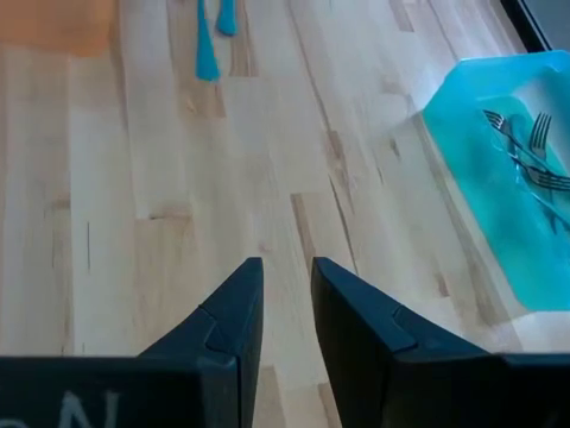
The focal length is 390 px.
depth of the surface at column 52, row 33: 30.4 centimetres.
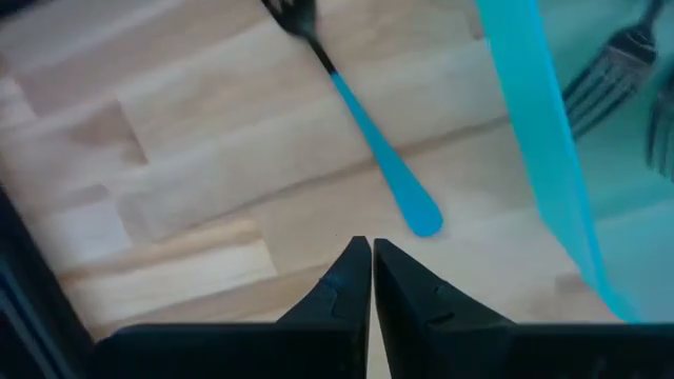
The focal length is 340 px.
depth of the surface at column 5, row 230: 21.0 centimetres.
